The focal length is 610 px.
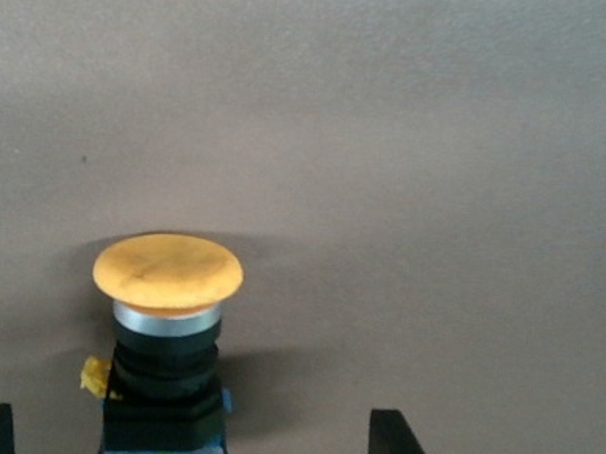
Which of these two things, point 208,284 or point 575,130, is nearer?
point 208,284

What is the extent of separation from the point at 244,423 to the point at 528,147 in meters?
0.121

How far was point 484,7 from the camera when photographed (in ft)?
0.558

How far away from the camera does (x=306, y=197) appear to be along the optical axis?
0.577 ft

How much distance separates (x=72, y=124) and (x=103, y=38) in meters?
0.024

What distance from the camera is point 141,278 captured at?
145 mm

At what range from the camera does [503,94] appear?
0.585 feet

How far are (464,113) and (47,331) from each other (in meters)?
0.137

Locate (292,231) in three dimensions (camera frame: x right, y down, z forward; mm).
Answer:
(-3, 1, 178)

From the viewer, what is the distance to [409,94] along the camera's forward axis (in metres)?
0.173

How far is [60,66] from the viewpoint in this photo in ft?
0.500

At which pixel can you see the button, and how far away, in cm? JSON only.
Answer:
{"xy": [166, 372], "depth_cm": 15.3}

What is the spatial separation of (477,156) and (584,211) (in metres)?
0.040

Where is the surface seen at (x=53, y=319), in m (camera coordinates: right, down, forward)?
(-0.074, 0.027, 0.172)

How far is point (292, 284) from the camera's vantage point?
0.183 m

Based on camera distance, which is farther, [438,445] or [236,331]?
[438,445]

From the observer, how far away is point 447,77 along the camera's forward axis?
0.174m
